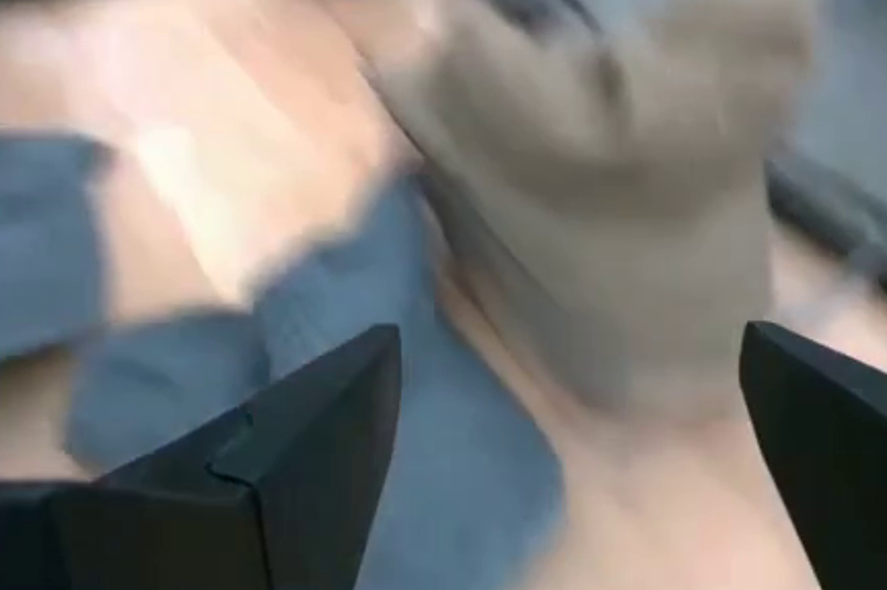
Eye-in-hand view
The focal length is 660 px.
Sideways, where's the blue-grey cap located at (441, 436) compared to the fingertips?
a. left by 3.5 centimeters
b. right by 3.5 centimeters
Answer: a
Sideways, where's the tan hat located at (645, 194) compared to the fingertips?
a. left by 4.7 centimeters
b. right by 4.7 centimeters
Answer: b
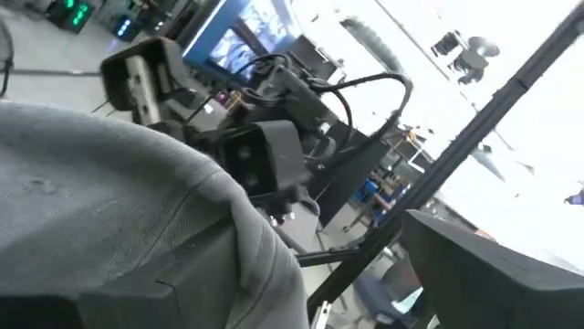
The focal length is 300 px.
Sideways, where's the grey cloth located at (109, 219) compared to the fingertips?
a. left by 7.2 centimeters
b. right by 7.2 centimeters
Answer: a
